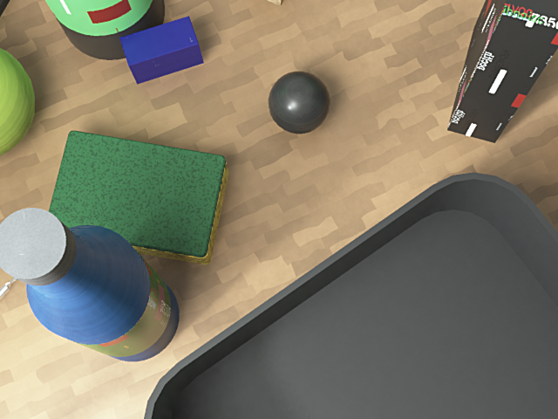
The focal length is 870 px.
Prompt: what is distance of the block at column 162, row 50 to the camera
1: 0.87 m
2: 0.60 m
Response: 2

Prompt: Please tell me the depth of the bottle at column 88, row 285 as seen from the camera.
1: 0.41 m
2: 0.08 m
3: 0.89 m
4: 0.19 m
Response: 1

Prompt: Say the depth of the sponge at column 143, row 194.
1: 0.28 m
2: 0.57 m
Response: 2

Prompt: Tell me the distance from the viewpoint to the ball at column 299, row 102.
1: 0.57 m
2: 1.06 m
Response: 1

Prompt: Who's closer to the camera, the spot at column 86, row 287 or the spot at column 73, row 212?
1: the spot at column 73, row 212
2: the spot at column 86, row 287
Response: 2

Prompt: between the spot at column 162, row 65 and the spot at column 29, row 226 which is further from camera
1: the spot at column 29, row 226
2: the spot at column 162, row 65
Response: 2

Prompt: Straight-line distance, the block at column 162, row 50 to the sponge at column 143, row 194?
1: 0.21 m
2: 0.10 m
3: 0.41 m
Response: 2

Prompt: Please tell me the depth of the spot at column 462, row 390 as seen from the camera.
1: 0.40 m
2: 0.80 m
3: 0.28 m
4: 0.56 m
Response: 4

